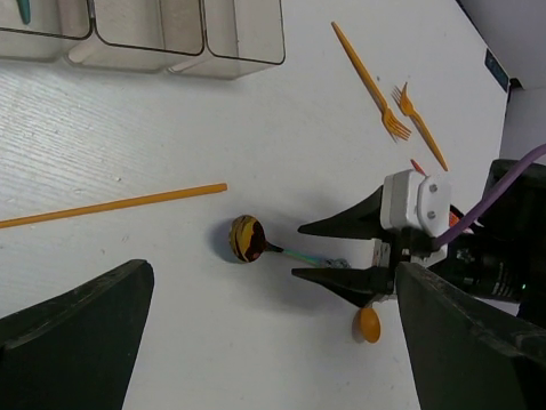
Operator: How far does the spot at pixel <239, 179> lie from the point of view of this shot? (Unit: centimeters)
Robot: 42.2 cm.
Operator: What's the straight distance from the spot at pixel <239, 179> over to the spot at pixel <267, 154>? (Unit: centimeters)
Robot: 4.3 cm.
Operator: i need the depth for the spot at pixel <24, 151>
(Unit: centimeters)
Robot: 30.4 cm.
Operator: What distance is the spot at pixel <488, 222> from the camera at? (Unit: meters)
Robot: 0.356 m.
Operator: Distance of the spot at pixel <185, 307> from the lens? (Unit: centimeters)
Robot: 38.4 cm.
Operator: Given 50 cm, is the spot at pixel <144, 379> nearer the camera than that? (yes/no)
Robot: Yes.
